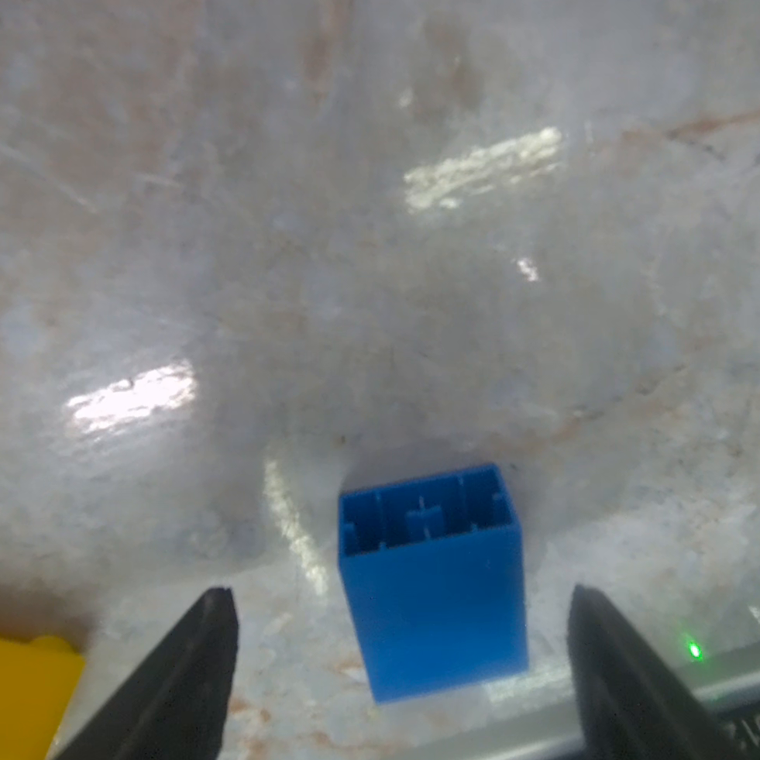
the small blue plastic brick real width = 3.1 cm
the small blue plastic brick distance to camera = 9.1 cm
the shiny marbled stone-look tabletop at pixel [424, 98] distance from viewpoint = 7.3 cm
